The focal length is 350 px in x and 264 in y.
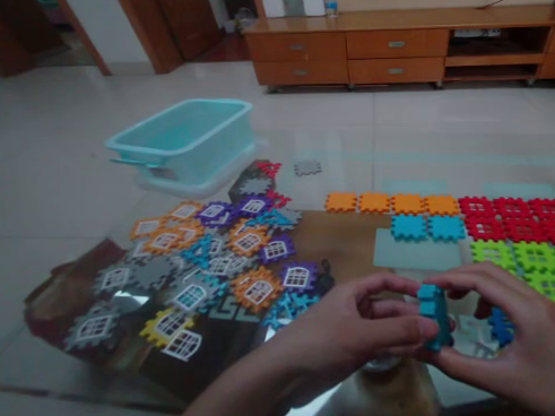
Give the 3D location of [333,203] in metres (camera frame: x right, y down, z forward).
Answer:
(0.096, -0.009, 0.619)

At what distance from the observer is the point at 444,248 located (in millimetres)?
518

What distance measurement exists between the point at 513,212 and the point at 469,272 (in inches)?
12.28

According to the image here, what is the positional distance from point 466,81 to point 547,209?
59.31 inches

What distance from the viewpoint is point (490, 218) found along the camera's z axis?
1.716 ft

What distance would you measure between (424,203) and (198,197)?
16.41 inches

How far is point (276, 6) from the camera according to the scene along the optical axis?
172.3 centimetres

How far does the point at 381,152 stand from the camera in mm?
1844

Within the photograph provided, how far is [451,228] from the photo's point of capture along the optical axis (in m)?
0.529

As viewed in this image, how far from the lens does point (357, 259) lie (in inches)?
33.04

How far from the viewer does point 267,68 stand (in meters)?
1.802

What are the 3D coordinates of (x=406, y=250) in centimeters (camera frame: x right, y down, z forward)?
(19.1, 8.4, 53.5)

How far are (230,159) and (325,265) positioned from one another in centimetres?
40.9

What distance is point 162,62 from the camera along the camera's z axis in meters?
2.536

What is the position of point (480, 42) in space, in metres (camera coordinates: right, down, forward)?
(1.084, -1.144, 1.507)

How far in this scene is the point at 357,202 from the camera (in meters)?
0.611
